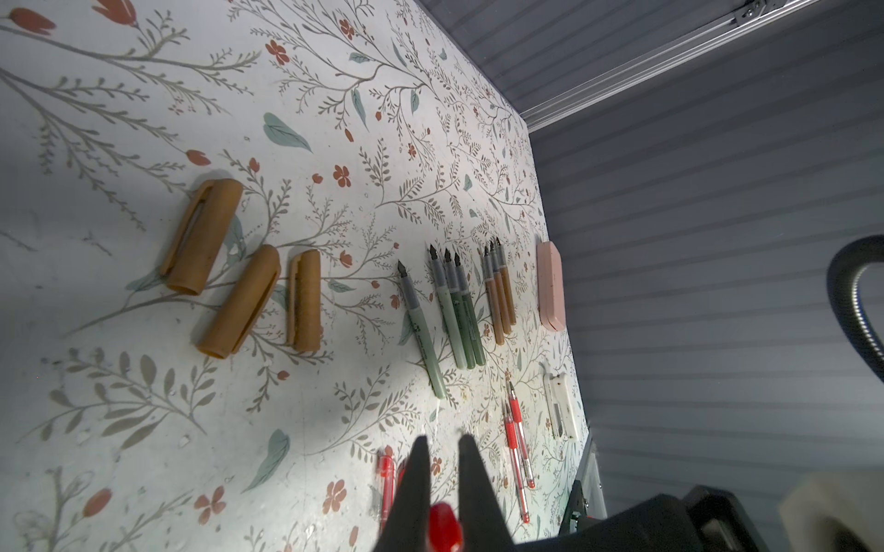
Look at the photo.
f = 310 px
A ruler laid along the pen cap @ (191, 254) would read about 0.06 metres.
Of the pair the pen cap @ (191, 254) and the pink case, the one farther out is the pink case.
